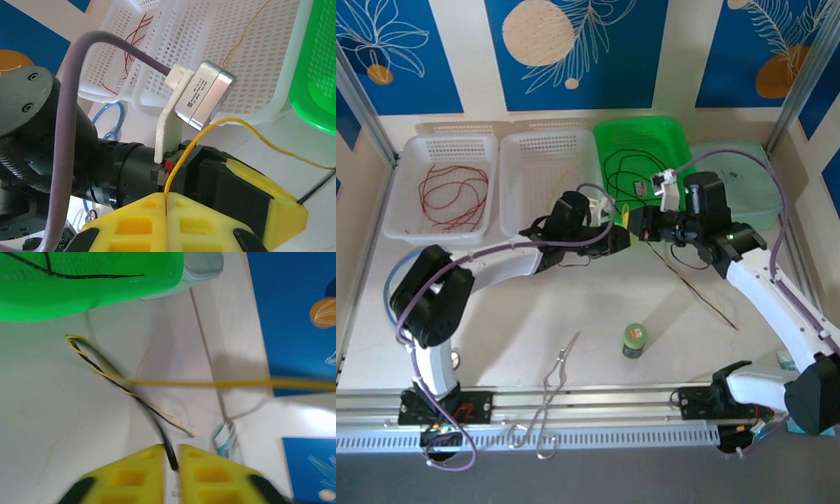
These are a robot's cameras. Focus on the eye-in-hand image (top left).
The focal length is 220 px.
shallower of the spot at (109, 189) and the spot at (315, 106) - The spot at (109, 189).
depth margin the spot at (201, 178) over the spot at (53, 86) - 2.0 cm.
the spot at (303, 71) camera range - 23.3 cm.
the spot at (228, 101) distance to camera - 38.5 cm.
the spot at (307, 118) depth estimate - 21.3 cm.
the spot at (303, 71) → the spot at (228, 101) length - 15.8 cm.
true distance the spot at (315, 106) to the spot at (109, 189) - 20.9 cm.
